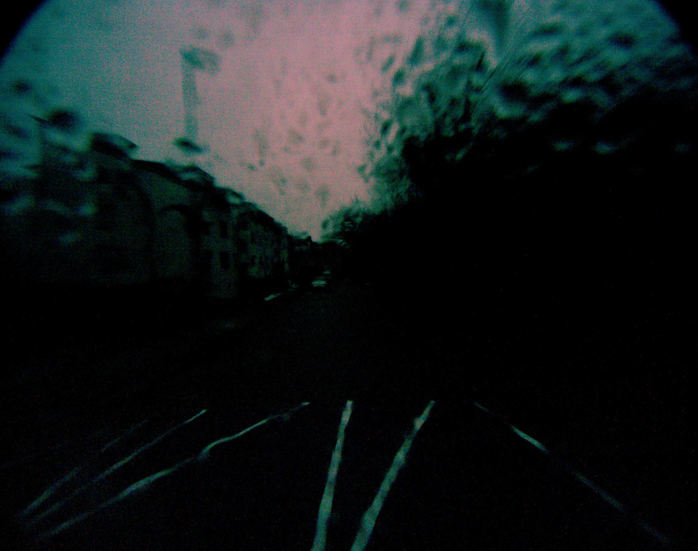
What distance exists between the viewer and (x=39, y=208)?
15.4 meters

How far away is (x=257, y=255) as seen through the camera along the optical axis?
99.4ft

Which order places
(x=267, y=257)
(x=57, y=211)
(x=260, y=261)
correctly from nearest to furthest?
(x=57, y=211), (x=260, y=261), (x=267, y=257)

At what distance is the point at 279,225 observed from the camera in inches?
1634

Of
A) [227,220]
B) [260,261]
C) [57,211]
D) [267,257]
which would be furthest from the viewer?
[267,257]

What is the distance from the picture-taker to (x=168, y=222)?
17.2 m

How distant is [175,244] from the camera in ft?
56.8

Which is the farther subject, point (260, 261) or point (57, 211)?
point (260, 261)

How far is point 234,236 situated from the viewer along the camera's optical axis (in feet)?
77.1

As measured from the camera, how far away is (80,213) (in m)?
15.5

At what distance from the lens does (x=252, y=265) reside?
28.4m

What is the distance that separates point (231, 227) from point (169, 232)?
242 inches

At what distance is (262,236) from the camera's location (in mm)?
32368

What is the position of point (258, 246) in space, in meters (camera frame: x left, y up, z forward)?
(11.42, 3.95, 30.37)

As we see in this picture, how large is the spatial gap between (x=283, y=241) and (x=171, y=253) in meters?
26.6

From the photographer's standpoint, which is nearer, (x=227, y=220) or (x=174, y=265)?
(x=174, y=265)

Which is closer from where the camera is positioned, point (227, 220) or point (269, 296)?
point (269, 296)

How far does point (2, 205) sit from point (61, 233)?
3806 mm

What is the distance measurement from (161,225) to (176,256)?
91.8 inches

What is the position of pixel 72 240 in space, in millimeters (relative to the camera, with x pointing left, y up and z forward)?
(17702, 2415, 15589)

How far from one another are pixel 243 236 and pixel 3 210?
14.9m

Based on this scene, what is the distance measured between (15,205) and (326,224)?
6185 cm

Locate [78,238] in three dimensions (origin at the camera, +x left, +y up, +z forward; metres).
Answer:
(17.28, 2.52, 15.60)
